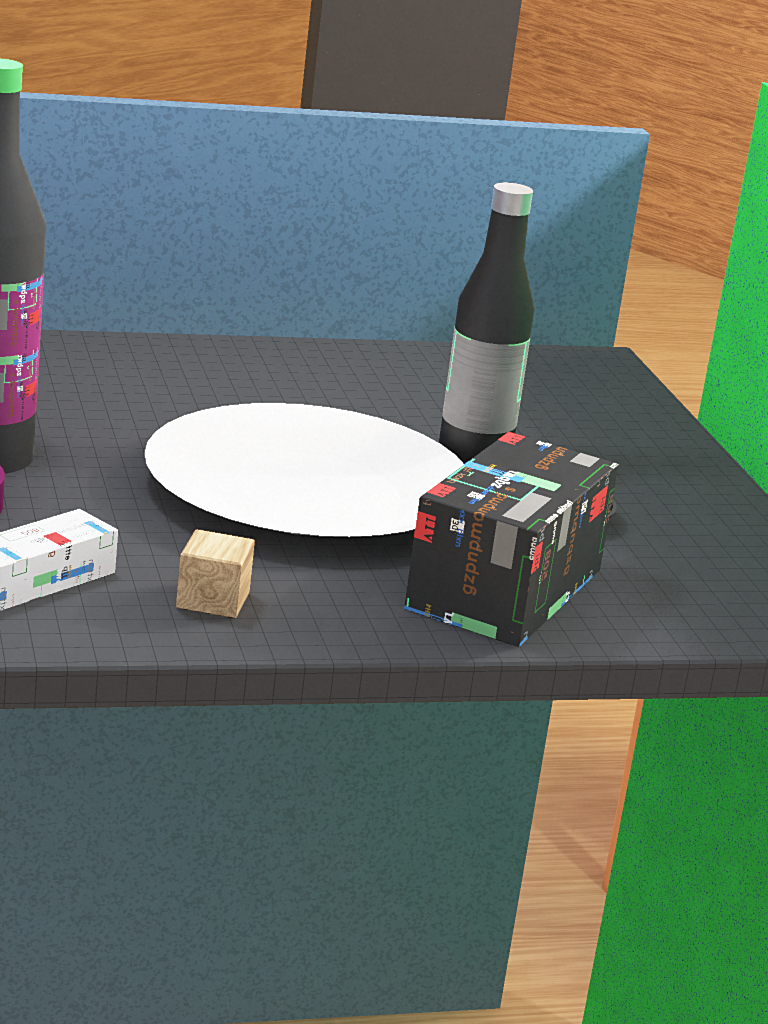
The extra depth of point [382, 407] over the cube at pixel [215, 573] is 0.40 m.
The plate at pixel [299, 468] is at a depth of 1.68 m.
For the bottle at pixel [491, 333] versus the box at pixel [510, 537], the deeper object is the bottle.
